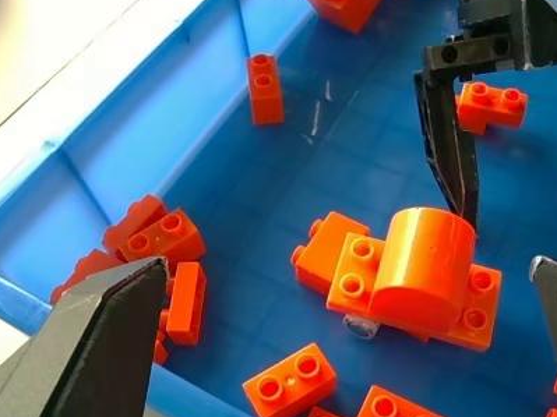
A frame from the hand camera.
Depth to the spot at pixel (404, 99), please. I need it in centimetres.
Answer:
~25.9 cm
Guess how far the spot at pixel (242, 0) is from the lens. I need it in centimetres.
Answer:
~25.0 cm
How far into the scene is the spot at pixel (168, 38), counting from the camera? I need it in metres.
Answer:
~0.217 m
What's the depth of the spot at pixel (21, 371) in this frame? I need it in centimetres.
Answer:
~6.5 cm
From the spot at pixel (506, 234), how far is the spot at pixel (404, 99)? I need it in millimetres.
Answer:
~84 mm
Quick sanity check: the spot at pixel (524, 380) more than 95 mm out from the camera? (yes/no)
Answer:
Yes
